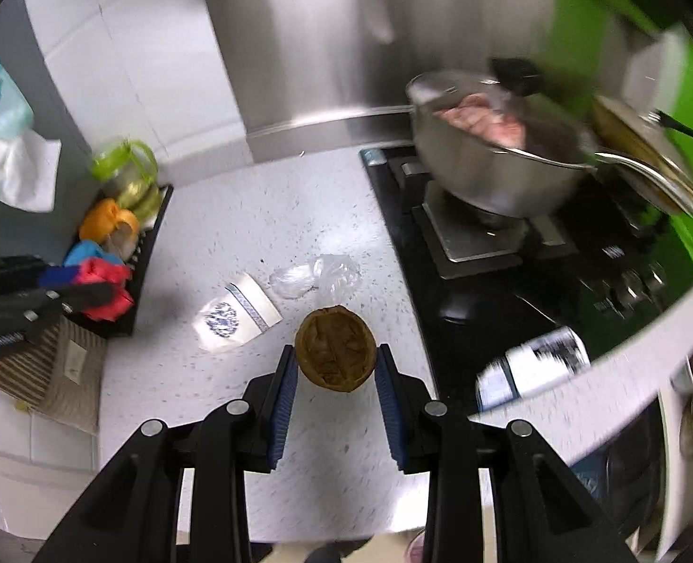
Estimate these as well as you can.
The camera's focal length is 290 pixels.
Seen from the camera, pixel (347,416) lies at a depth of 24.7 cm.
The vector from pixel (527,80) to pixel (347,416) has a length of 36.6 cm.
In this image, the depth of pixel (457,179) is roughly 25.6 cm.
